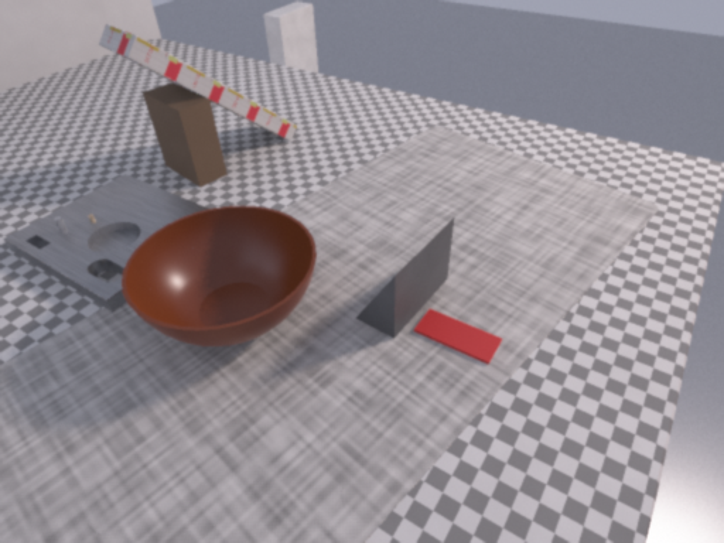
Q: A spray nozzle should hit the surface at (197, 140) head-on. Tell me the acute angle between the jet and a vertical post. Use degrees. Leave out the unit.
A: 90
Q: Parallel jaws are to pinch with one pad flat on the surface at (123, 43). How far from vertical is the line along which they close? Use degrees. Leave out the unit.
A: 49
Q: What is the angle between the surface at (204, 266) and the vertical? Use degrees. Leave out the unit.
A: 44
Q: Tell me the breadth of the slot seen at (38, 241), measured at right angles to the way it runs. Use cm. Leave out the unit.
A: 1.2
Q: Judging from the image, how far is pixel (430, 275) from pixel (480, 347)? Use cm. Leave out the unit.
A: 7.1
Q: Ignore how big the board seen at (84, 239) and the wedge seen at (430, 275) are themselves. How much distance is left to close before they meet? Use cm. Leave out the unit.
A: 18.4
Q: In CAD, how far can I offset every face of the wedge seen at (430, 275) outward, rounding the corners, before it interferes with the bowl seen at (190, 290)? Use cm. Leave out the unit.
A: 4.8
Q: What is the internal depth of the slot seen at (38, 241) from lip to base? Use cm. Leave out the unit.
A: 0.8
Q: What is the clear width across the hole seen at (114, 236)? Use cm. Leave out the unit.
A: 5.0
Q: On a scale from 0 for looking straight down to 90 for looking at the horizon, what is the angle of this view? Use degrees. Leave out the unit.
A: 48
